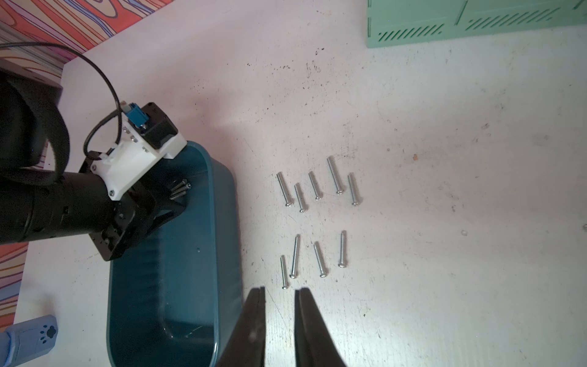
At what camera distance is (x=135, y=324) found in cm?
27.0

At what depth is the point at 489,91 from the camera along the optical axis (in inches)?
8.11

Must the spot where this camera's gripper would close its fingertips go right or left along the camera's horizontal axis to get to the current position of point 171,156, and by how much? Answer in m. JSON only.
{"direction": "left", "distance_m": 0.131}

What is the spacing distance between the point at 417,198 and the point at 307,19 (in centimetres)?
27.7

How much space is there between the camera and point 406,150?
22.2 cm

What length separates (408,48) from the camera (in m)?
0.238

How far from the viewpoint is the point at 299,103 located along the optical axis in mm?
280

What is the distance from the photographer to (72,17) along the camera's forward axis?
1.607 feet

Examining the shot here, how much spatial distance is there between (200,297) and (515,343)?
322 millimetres

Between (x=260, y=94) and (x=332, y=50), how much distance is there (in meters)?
0.114

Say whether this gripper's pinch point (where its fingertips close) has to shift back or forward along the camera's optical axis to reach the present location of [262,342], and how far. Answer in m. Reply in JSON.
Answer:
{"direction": "back", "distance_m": 0.021}

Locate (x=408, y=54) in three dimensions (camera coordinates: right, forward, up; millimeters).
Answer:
(142, 238, 139)

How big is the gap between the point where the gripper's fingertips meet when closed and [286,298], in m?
0.160

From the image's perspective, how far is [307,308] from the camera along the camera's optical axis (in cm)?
7.8

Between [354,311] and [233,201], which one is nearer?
[354,311]

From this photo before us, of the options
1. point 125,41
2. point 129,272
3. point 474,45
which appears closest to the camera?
point 474,45

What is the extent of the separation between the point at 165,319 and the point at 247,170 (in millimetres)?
229

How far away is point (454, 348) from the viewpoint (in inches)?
7.08

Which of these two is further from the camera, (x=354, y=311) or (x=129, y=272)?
(x=129, y=272)

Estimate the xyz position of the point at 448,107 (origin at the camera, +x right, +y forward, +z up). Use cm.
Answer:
(17.1, 21.6, 7.4)

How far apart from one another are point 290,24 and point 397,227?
1.004ft

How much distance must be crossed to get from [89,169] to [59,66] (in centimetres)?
64.8

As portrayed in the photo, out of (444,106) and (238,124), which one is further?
(238,124)

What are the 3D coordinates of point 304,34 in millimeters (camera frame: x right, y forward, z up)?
(28, 300, 202)

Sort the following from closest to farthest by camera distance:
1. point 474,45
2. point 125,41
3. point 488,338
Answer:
point 488,338 → point 474,45 → point 125,41

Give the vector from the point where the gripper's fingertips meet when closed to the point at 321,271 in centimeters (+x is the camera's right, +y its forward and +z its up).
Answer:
(3.8, 12.9, -3.9)

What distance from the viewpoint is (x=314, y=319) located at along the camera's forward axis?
0.073m
